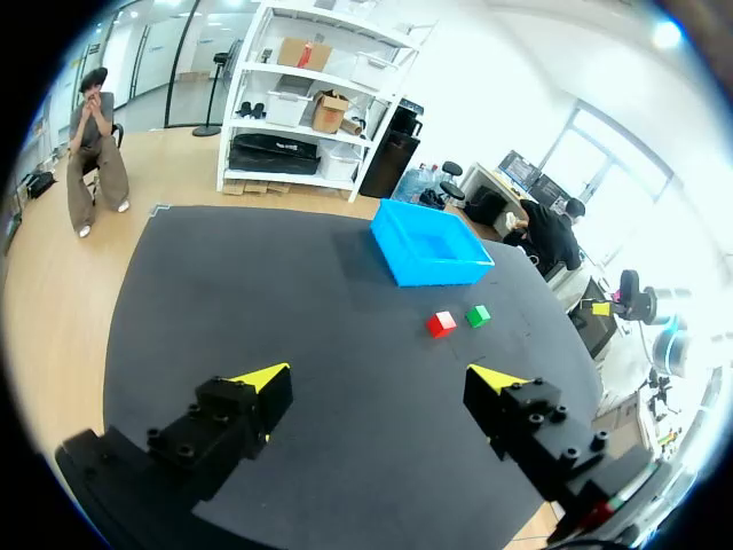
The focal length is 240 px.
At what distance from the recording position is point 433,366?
326mm

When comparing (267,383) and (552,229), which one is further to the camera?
(552,229)

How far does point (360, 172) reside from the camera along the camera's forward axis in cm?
180.6

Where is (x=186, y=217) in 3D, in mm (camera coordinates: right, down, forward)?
(-324, -107, 303)

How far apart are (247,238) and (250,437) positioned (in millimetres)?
341

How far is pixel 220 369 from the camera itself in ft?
0.66

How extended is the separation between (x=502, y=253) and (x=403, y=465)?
71.9 cm

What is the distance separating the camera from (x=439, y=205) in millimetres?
2103

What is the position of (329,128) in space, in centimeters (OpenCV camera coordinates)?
(-32.2, -101.1, 136.0)

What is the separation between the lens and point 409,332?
35.1 centimetres

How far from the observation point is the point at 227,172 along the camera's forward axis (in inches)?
52.35

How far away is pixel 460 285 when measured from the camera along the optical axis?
49.4 cm

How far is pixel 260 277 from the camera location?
11.95 inches

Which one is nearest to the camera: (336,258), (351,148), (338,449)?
(338,449)

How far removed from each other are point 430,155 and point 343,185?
106.0 centimetres

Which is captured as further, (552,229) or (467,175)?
(467,175)

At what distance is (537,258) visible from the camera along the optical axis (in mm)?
1731

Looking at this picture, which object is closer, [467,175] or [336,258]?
[336,258]

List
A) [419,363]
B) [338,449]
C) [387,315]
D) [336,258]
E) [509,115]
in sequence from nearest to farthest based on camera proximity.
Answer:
[338,449]
[419,363]
[387,315]
[336,258]
[509,115]

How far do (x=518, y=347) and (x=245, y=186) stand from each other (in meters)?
1.83

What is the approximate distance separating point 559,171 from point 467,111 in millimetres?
1791

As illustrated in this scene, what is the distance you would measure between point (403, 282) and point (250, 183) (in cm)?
163.0

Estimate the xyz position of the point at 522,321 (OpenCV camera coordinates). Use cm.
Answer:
(36.1, 10.2, 51.5)
